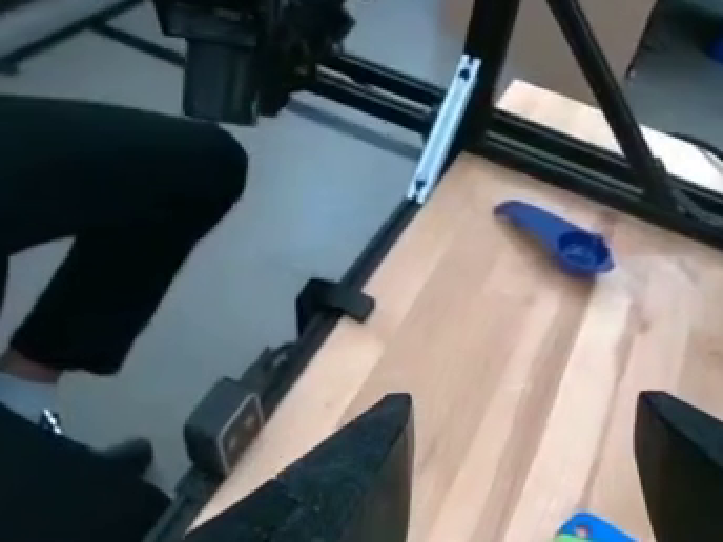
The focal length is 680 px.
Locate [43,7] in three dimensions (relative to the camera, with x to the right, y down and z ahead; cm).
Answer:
(-109.5, -91.8, 260.0)

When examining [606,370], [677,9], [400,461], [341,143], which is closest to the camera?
[400,461]

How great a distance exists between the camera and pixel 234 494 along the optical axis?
450mm

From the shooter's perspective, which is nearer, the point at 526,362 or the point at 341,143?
the point at 526,362

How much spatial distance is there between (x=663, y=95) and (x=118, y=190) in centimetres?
232.6

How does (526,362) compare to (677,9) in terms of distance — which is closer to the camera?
(526,362)

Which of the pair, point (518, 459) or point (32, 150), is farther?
point (32, 150)

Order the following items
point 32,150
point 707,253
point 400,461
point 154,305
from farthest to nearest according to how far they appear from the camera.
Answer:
point 154,305
point 32,150
point 707,253
point 400,461

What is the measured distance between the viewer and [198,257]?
1.801 metres

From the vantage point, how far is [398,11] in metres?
2.815

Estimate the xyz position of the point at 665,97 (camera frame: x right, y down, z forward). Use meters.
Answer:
(1.179, -0.677, 2.549)

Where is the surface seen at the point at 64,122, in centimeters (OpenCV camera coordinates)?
(-33.0, -16.6, 83.2)

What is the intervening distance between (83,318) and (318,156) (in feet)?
4.217

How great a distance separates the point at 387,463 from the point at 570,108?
32.06 inches

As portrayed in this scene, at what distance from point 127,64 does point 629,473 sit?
2.338m

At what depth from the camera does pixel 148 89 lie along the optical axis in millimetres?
2344

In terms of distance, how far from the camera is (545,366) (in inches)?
21.44

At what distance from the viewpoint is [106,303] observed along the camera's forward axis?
95.3 centimetres

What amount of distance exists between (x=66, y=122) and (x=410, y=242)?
1.464 feet

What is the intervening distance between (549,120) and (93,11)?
2.334 m

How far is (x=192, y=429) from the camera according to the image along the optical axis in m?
0.431

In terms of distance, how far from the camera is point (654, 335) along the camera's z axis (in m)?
0.577

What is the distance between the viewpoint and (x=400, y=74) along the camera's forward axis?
2.664ft
